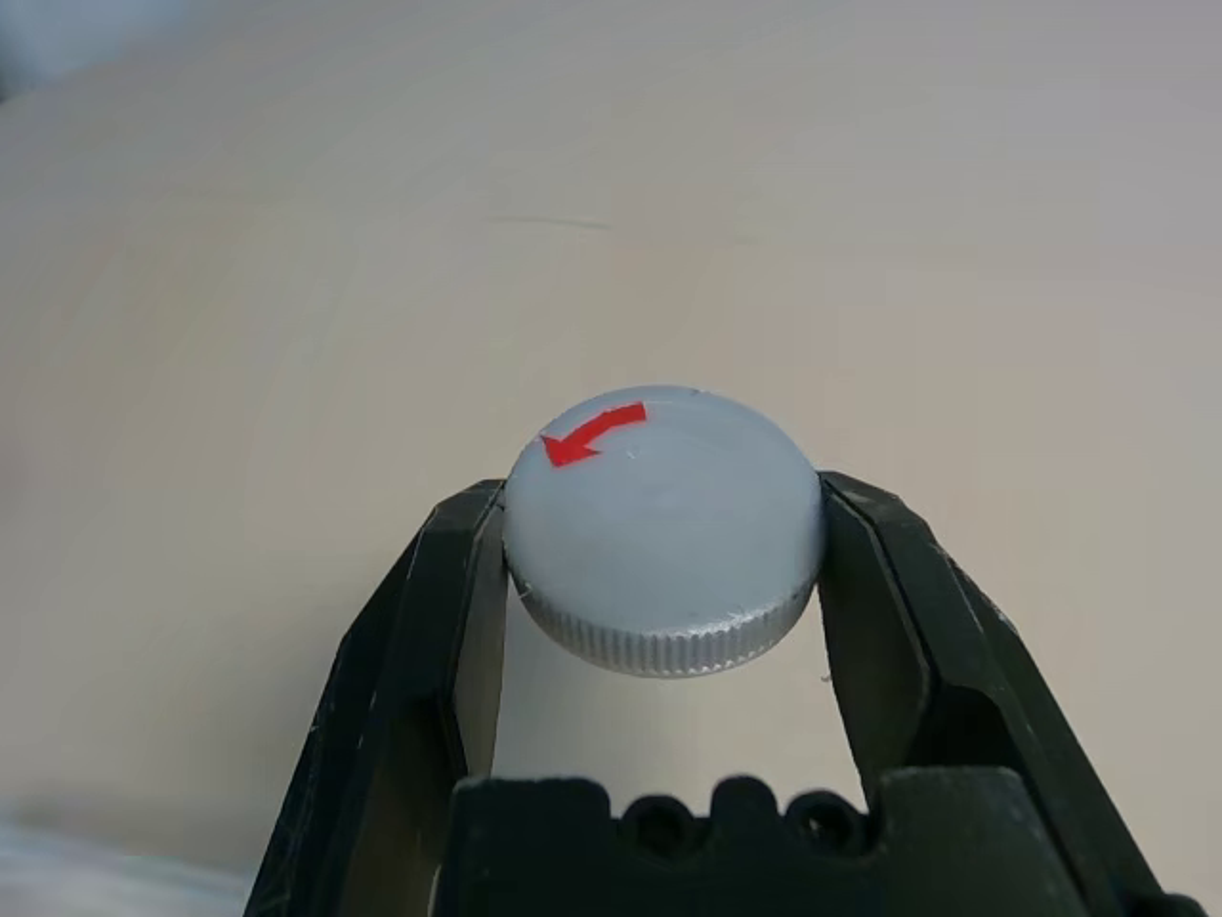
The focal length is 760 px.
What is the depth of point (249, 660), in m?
0.242
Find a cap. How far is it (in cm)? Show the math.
Location: (663, 511)
Endpoints: (505, 531), (821, 531)
Size in the image = 821 − 505 = 316 px
Physical size ≈ 4.9 cm
Distance from the camera = focal length × physical size ÷ size in the image = 760 × 4.9 ÷ 316 = 11.8 cm
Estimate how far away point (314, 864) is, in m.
0.064
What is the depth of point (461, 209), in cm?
45.2
